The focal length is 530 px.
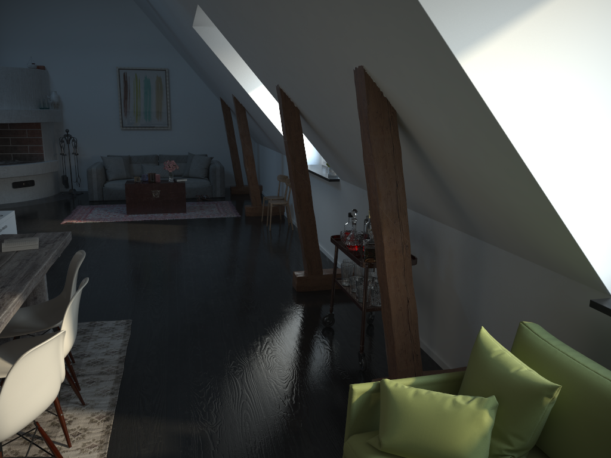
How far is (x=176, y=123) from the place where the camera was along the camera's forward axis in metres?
10.7

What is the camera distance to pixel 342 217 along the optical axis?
18.0 feet

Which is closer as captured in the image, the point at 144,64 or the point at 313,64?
the point at 313,64

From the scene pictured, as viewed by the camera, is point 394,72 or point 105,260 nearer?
point 394,72

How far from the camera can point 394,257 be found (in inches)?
108

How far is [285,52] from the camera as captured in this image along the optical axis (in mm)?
3496

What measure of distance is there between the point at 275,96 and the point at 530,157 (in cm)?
352

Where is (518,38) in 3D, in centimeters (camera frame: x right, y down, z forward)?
(71, -64, 177)

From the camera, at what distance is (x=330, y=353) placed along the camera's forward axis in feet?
12.1

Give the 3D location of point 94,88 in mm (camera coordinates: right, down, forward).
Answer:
(-4084, -2721, 10244)

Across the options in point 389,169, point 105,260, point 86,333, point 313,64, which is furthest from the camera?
point 105,260

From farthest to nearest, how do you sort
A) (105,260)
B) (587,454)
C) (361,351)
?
(105,260) > (361,351) > (587,454)

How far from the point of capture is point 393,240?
272cm

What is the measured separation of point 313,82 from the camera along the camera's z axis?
3.48 meters

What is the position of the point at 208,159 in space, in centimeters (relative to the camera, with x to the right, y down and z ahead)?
(-186, -133, 1015)

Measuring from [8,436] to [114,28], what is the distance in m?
9.67

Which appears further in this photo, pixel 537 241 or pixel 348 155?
pixel 348 155

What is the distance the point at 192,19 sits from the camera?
227 inches

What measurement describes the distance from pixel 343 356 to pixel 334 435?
2.98 ft

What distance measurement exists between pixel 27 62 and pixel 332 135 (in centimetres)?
819

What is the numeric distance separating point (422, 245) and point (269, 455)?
1.80 m

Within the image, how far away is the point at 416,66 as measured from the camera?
6.62 ft

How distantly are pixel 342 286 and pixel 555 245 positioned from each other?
6.06ft
